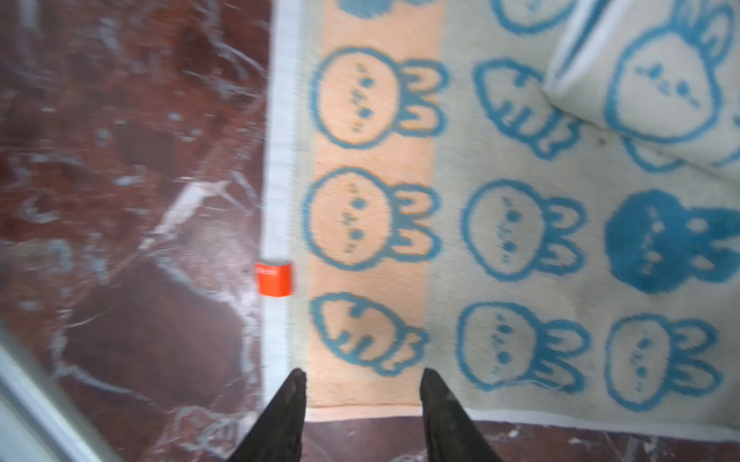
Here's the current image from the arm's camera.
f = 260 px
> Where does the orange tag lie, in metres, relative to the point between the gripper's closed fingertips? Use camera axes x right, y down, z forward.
(-0.043, -0.030, 0.039)
